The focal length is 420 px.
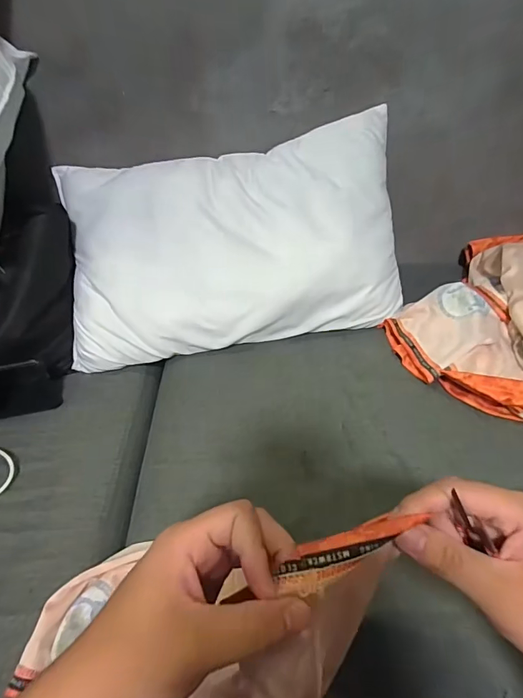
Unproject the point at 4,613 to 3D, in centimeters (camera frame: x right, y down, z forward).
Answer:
(-23.2, 23.8, 37.7)

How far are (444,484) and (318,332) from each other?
0.404m

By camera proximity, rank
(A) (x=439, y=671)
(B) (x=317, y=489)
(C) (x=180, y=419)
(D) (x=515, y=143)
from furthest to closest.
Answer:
(D) (x=515, y=143)
(C) (x=180, y=419)
(B) (x=317, y=489)
(A) (x=439, y=671)

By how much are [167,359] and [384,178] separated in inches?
16.37

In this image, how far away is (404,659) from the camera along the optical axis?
34.9 cm

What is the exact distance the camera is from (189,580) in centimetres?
21.1

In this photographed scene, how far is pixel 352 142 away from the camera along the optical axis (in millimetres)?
589

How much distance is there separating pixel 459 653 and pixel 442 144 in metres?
0.655

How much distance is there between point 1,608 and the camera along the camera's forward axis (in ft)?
1.246

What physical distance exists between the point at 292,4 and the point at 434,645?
72.0cm

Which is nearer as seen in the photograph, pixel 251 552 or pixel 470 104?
pixel 251 552

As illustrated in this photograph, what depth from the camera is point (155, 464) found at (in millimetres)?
490

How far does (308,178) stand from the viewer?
0.580m

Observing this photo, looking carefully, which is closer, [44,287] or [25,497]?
[25,497]

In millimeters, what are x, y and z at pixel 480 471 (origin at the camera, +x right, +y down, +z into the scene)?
(243, 136, 467)

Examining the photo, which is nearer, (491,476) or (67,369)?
(491,476)

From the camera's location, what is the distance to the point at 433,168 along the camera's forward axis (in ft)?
2.202

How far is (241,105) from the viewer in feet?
2.052

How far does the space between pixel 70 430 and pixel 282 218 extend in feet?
1.297

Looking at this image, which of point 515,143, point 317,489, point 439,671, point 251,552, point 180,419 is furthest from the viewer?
point 515,143

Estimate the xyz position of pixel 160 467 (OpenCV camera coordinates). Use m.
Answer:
(-0.116, 0.137, 0.483)

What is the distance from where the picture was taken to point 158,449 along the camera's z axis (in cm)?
50.7

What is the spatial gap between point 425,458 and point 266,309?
282 millimetres
